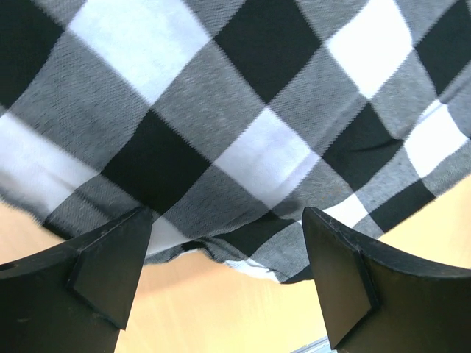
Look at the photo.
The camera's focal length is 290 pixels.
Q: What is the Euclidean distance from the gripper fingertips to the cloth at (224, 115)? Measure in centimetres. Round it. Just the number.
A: 5
